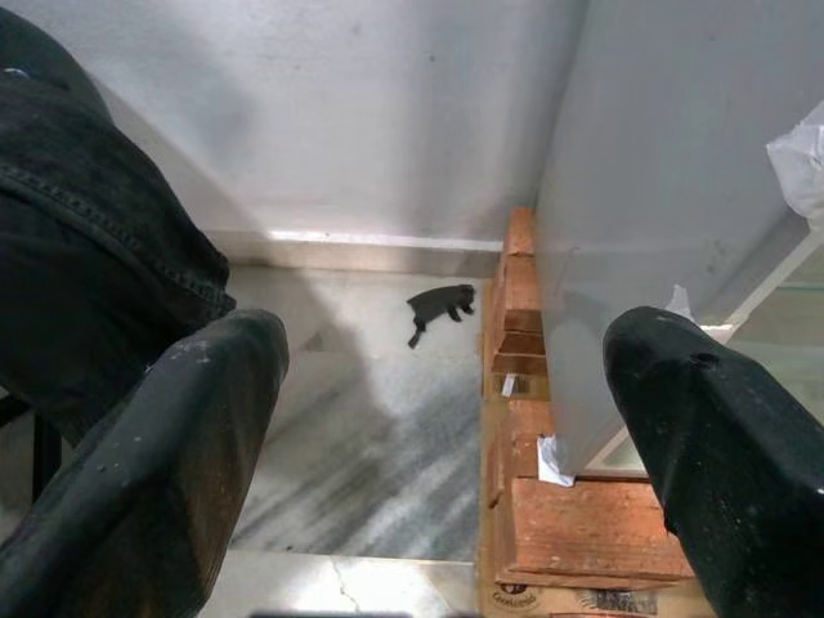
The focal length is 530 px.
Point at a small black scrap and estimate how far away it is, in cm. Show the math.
Location: (440, 309)
Edges: (413, 322), (473, 287)
Apparent span = √((473 - 413)² + (322 - 287)²) = 69 px
Actual span ≈ 13.0 cm
Distance from the camera = focal length × actual span / apparent span = 530 × 13.0 / 69 = 99.9 cm
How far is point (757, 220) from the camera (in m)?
0.238
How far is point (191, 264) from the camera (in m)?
0.499
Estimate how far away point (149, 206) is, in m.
0.469
